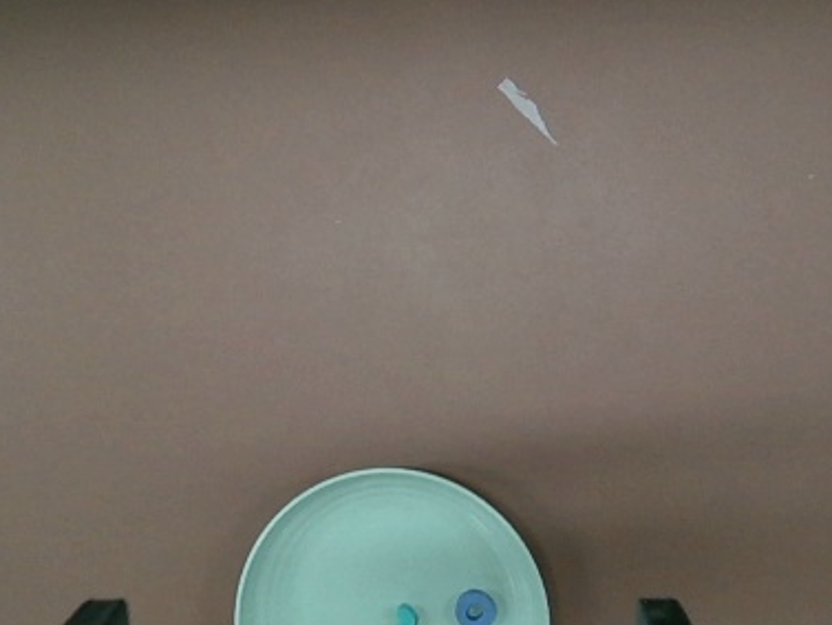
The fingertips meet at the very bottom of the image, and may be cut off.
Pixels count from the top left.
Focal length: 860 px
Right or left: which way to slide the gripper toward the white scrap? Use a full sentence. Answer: For alignment with the white scrap, the direction of travel is right.
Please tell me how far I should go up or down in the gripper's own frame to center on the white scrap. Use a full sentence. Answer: The up/down move of the end effector in its own frame that lines it up with the white scrap is 0.161m up.
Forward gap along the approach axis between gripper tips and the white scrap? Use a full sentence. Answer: Along where the gripper points, the separation between its tips and the white scrap is 0.403m.
